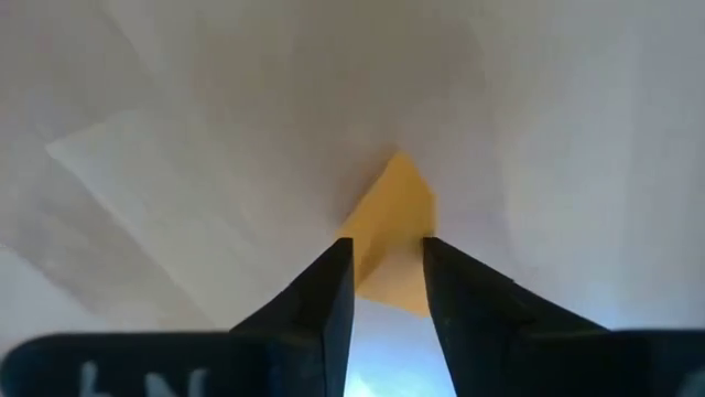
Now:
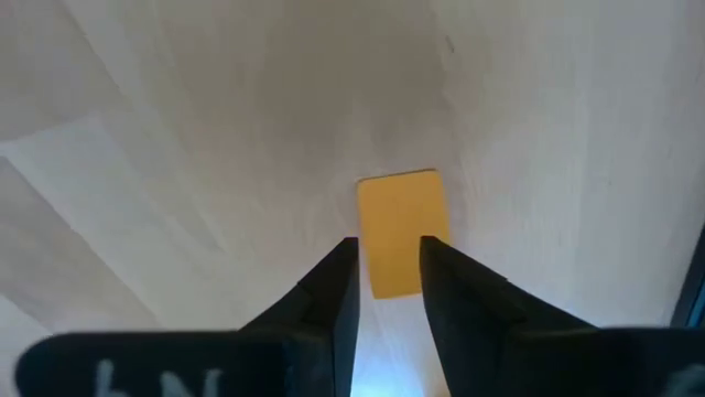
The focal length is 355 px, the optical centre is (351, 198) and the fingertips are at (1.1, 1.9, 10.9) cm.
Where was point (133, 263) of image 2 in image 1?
[174, 253]
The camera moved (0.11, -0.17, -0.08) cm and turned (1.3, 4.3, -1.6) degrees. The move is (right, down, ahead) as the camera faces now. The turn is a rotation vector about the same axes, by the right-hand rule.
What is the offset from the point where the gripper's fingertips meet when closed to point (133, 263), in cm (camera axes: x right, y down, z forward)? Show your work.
In image 1: (174, 253)
Lens distortion: small
With the camera's turn undone = (174, 253) rotated by (-1.3, -4.3, 1.6) degrees = (137, 258)
Disparity in y = 258 - 263 = -5 px, too small to triangulate
Depth by eye ~ 13.6 cm
Right of the camera = (x - centre x) * depth / focal length = (133 - 351) * 13.6 / 355 = -8.4 cm
Down from the camera = (y - centre y) * depth / focal length = (263 - 198) * 13.6 / 355 = 2.5 cm
Offset = (right, down, depth) - fingertips = (-8.4, 2.5, 13.6) - (1.1, 1.9, 10.9) = (-9.5, 0.6, 2.7) cm
Between the fingers? no
